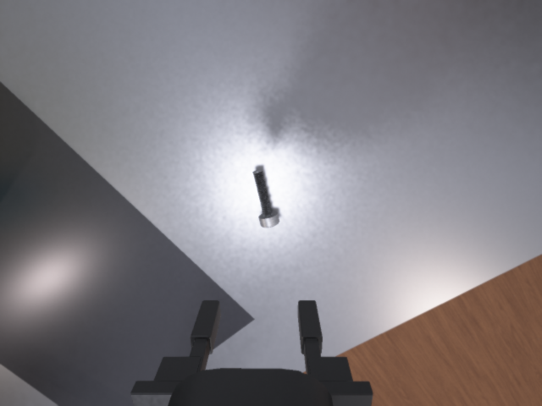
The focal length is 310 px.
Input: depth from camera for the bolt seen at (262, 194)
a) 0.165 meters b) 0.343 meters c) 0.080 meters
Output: b
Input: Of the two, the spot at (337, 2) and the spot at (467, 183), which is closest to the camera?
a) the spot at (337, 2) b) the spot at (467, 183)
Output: a
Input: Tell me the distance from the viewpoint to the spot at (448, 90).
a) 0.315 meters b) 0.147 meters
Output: a
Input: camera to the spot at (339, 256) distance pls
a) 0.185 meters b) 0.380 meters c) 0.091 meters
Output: b
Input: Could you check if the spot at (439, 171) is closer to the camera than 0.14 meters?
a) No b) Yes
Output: a
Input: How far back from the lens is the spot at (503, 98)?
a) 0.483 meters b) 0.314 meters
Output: b
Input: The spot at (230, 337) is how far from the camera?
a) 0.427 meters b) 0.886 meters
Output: a
